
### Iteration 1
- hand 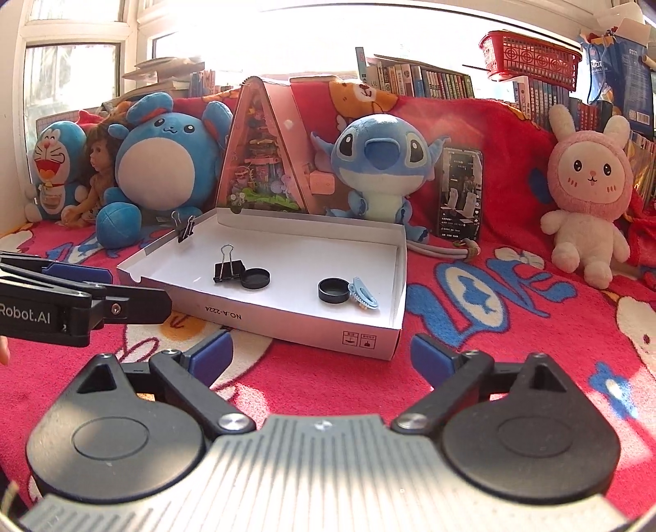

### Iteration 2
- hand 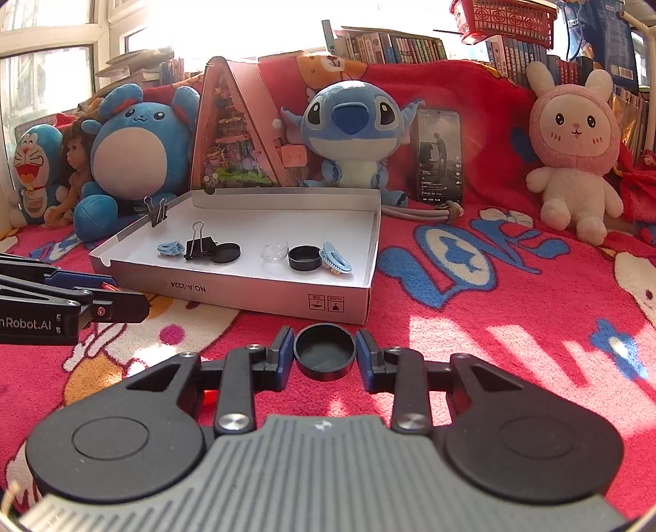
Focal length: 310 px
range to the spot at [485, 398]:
6.0cm
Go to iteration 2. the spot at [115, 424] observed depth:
4.7cm
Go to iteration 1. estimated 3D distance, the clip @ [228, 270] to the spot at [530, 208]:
50.3cm
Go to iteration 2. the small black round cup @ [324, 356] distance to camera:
14.1cm
